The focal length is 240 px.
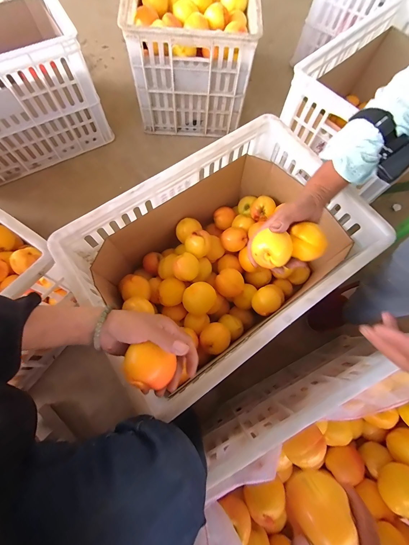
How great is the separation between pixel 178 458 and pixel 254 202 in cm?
52.0

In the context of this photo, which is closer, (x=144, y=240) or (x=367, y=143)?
(x=367, y=143)

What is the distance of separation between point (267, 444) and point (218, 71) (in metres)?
0.859

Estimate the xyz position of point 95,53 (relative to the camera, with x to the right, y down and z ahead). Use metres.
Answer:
(-0.429, -0.861, 0.948)

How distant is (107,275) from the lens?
51.1 centimetres

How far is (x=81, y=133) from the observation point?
0.768 m

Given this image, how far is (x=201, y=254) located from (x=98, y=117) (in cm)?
58.2

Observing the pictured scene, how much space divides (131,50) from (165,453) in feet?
2.758

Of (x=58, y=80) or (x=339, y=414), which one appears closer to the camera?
(x=339, y=414)

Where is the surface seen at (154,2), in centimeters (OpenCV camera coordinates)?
(-13.6, -73.4, 65.7)

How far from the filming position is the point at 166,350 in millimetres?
270

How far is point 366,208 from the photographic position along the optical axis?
0.438 meters

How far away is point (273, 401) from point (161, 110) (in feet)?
2.875

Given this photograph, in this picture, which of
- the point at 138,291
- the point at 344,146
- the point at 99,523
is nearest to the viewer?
the point at 99,523

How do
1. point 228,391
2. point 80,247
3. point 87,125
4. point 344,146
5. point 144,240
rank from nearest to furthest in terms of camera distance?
point 344,146
point 80,247
point 144,240
point 228,391
point 87,125

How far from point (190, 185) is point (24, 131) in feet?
1.787

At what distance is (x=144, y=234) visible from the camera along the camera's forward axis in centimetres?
54.6

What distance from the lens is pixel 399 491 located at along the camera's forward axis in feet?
1.285

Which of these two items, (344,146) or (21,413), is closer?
(21,413)

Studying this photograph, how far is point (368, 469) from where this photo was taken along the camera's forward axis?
1.444 ft

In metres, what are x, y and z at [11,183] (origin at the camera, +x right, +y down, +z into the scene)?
(-0.620, -0.285, 0.777)

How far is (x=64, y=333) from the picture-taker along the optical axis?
28.0cm

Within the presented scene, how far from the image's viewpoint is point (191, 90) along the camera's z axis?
70.7cm
